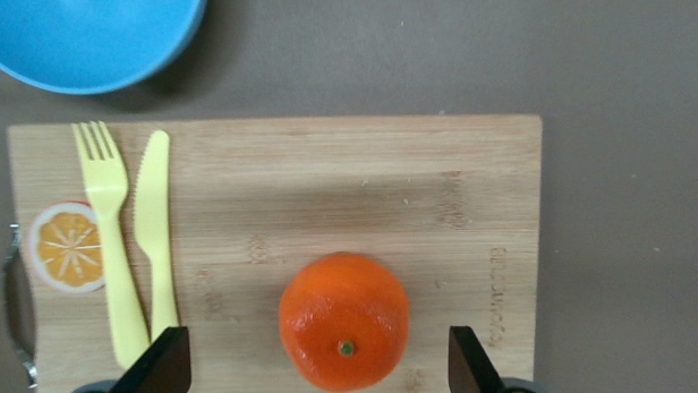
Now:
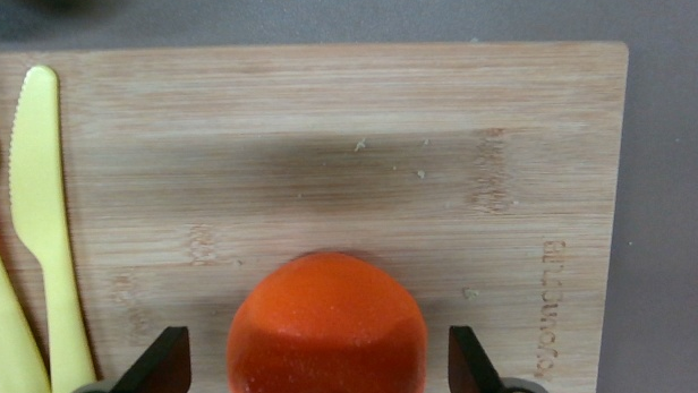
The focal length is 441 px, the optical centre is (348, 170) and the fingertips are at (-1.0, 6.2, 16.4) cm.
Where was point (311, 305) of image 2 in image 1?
[333, 282]
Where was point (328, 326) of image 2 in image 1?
[345, 295]
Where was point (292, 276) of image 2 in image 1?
[321, 267]
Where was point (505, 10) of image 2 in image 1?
[461, 93]
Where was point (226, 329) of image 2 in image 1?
[272, 307]
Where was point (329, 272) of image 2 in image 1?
[345, 264]
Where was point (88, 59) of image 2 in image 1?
[190, 126]
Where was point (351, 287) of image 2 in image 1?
[360, 273]
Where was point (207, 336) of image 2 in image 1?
[259, 314]
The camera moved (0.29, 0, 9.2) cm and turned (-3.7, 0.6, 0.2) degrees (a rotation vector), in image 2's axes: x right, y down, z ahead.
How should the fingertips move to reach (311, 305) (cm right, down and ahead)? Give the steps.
In image 1: (333, 282)
Lens distortion: small
Without the rotation = (333, 282) rotated by (3.7, -0.6, -0.2) degrees = (329, 252)
Disparity in y = 252 - 305 = -53 px
Pixels from centre = 252 - 170 = 82 px
Depth = (focal length * move down - pixels from centre * move ahead) / disparity = (441 * 0 - 82 * 9.2) / (-53) = (0 - 754.4) / (-53) = -754.4 / (-53) = 14.2 cm
Right of the camera = (x - centre x) * depth / focal length = (311 - 348) * 14.2 / 441 = -1.2 cm
Down from the camera = (y - centre y) * depth / focal length = (305 - 170) * 14.2 / 441 = 4.3 cm
Offset = (right, down, depth) - fingertips = (-1.2, 4.3, 14.2) - (-1.0, 6.2, 16.4) = (-0.2, -1.9, -2.2) cm
Between the fingers? no
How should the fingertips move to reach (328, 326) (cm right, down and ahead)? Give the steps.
In image 1: (345, 295)
Lens distortion: small
Without the rotation = (345, 295) rotated by (3.7, -0.6, -0.2) degrees = (341, 265)
Disparity in y = 265 - 326 = -61 px
Pixels from centre = 265 - 170 = 95 px
Depth = (focal length * move down - pixels from centre * move ahead) / disparity = (441 * 0 - 95 * 9.2) / (-61) = (0 - 874) / (-61) = -874 / (-61) = 14.3 cm
Right of the camera = (x - centre x) * depth / focal length = (328 - 348) * 14.3 / 441 = -0.6 cm
Down from the camera = (y - centre y) * depth / focal length = (326 - 170) * 14.3 / 441 = 5.1 cm
Offset = (right, down, depth) - fingertips = (-0.6, 5.1, 14.3) - (-1.0, 6.2, 16.4) = (0.4, -1.1, -2.1) cm
Between the fingers? maybe
